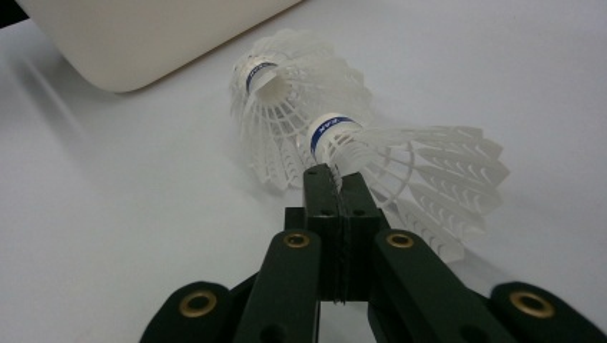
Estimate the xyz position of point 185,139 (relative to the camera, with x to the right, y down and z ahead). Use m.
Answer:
(-0.073, -0.020, 0.194)

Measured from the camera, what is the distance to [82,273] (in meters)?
0.143

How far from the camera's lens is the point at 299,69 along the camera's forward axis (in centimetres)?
16.3

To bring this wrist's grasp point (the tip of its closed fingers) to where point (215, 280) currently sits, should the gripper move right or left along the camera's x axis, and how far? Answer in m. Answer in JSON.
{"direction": "left", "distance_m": 0.046}

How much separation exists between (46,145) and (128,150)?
0.223 ft

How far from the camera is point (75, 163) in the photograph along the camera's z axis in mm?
193

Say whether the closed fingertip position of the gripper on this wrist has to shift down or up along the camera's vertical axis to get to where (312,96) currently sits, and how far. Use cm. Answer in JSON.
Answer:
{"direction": "up", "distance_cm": 4.7}

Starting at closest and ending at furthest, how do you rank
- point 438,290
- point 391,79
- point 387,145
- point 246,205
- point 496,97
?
1. point 438,290
2. point 387,145
3. point 246,205
4. point 496,97
5. point 391,79

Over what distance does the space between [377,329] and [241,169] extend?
0.117 meters

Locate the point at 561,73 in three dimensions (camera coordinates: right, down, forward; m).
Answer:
(0.154, -0.058, 0.183)

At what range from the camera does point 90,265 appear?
0.145 metres

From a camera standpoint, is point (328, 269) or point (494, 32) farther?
point (494, 32)

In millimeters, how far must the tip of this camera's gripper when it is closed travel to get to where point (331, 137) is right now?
24

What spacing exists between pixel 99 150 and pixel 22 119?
0.096 meters

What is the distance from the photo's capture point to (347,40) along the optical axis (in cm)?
24.2

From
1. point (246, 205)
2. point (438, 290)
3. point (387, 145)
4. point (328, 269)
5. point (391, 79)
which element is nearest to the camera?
point (438, 290)

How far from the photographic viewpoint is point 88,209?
0.168m

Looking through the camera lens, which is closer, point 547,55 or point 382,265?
point 382,265

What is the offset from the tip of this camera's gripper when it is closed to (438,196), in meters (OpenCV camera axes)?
(0.040, 0.003, 0.000)

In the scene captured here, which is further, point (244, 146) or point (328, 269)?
point (244, 146)

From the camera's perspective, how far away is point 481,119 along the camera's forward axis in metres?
0.169

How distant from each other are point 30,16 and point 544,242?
29.6 centimetres

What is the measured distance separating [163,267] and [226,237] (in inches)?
1.19

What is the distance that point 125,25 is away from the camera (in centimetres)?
20.0

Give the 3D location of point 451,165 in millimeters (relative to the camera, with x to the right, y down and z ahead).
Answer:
(53, -2, 111)

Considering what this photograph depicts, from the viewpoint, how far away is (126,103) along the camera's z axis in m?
0.229

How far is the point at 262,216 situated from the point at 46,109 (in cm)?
21.5
